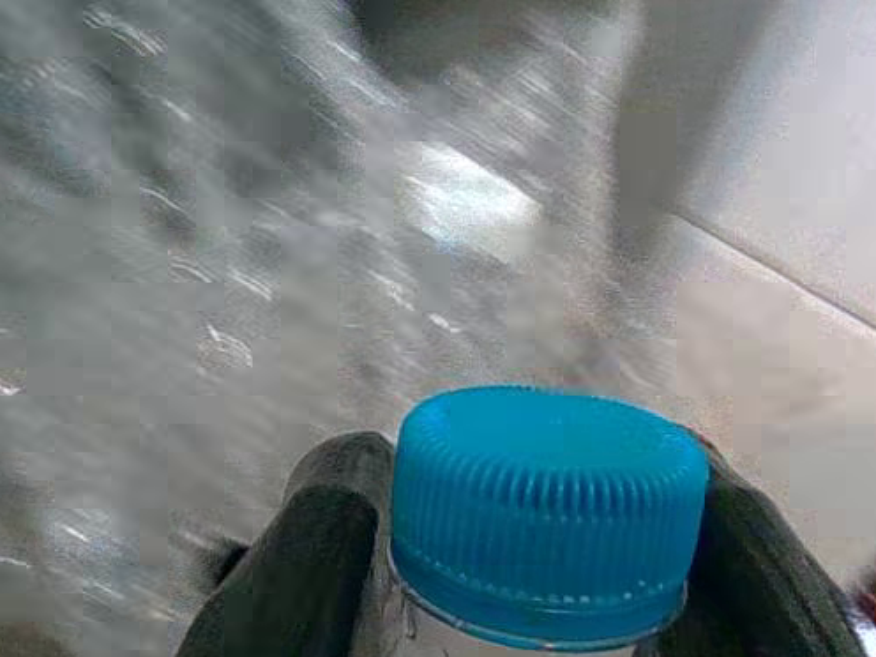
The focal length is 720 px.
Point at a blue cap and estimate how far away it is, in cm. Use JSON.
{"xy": [546, 507], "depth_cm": 6.1}
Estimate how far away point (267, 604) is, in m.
0.062
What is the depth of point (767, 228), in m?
0.520
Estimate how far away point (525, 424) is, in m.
0.072
